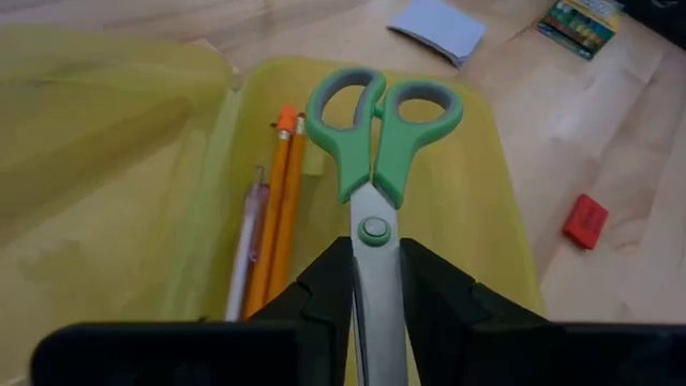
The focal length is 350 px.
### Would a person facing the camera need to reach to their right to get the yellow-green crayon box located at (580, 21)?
No

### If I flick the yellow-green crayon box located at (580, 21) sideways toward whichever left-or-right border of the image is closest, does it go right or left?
Right

